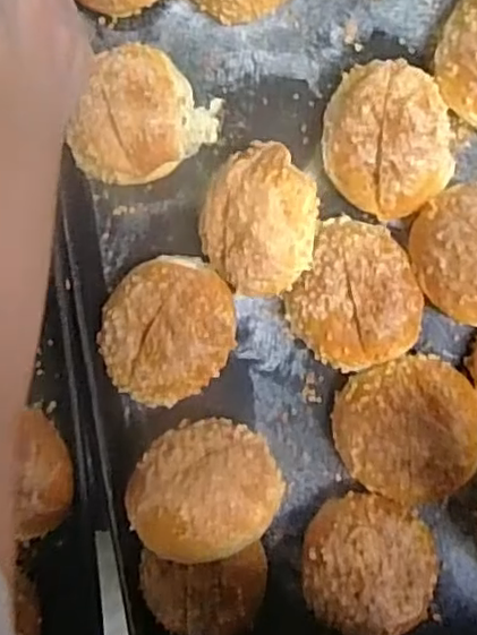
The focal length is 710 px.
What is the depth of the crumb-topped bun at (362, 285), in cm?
47.9
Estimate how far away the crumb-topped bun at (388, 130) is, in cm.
47.8
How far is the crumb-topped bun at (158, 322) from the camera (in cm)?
49.5
